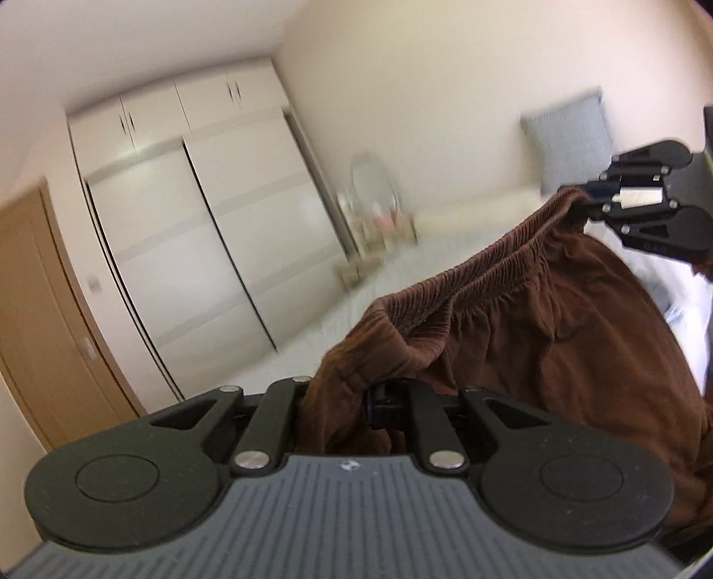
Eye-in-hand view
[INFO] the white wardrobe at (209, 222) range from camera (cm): 211.1
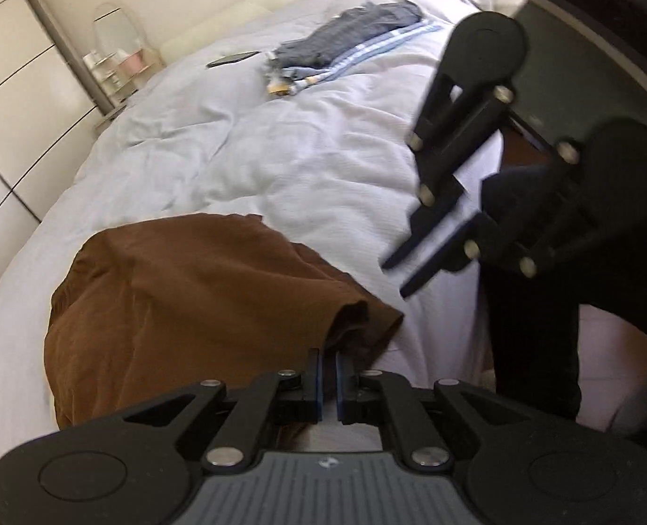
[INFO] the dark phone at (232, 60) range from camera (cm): 75.9
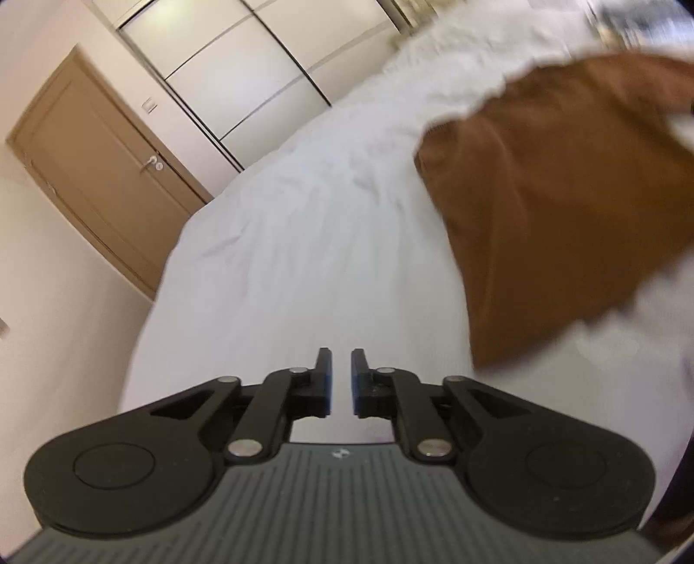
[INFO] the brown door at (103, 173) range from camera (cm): 165.5
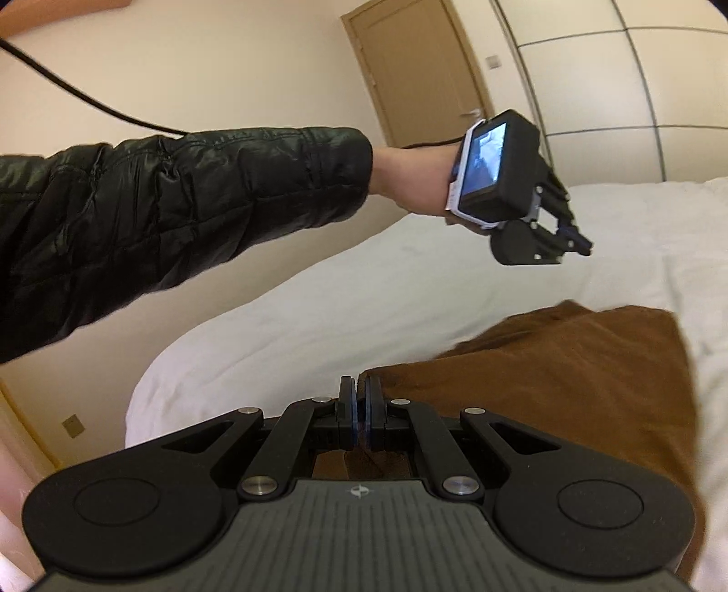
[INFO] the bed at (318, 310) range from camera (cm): 63.0
